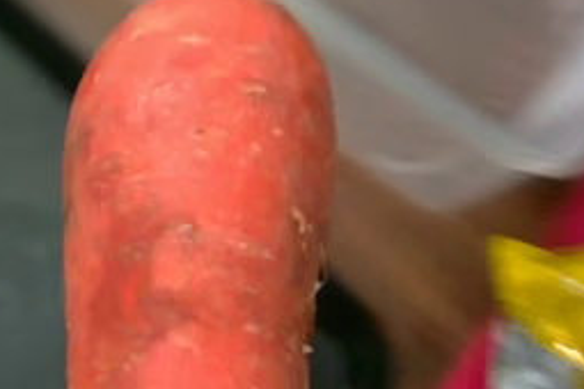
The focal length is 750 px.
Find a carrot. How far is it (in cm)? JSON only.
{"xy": [200, 140], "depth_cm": 9.1}
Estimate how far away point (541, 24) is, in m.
0.341
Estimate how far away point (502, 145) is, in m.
0.226
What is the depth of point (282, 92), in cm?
9.9
